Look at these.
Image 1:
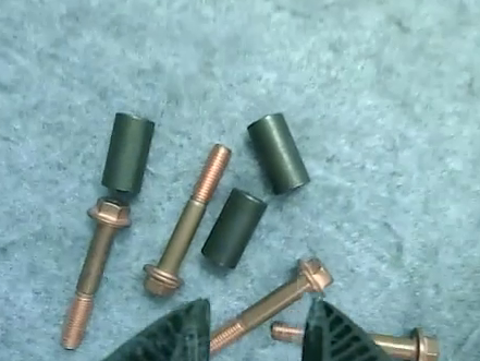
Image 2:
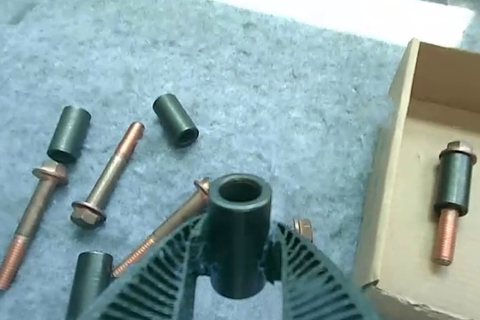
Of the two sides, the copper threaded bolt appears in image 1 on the left.
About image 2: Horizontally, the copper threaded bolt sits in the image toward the left.
